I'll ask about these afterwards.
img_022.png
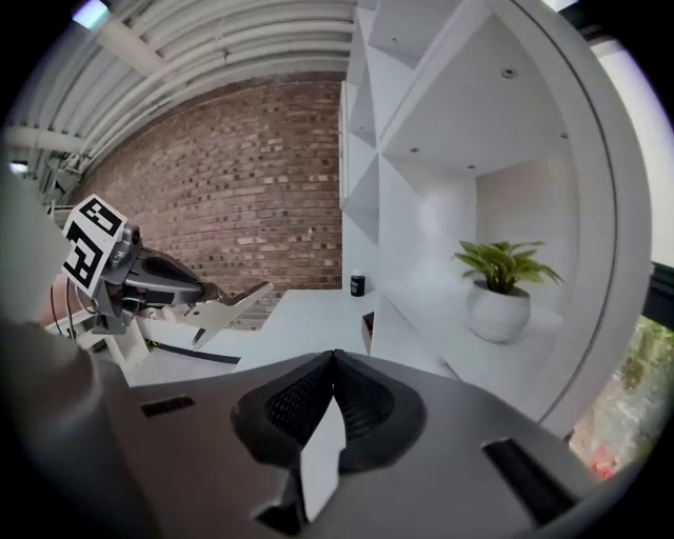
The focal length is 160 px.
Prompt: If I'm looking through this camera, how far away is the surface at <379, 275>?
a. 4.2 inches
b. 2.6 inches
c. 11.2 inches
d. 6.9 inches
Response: c

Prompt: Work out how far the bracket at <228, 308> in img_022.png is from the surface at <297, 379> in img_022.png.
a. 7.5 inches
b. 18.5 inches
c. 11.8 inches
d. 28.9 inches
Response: a

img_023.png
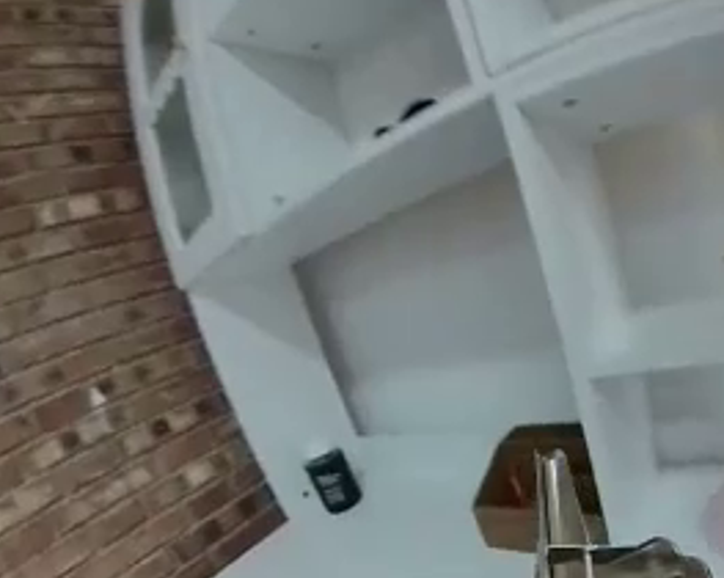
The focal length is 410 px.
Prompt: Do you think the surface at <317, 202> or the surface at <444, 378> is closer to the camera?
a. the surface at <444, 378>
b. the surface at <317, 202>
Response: b

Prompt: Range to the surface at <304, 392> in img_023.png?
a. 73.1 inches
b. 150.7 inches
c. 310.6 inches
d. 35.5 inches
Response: d

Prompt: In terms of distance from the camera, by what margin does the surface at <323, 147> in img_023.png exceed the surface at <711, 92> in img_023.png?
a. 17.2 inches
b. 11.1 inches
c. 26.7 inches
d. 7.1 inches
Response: a

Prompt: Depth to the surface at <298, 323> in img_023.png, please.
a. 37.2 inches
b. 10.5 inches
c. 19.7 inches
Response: a

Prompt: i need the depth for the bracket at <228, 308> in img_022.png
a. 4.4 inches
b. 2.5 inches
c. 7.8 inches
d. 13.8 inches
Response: c

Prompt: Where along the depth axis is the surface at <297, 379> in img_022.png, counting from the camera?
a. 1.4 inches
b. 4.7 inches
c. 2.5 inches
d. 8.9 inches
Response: c

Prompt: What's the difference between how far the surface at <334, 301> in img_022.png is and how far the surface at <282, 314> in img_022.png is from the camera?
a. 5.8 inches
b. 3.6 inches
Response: a

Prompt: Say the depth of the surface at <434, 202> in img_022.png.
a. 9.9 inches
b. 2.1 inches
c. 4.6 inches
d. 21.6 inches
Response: a

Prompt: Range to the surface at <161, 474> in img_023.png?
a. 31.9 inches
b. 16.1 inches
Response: a

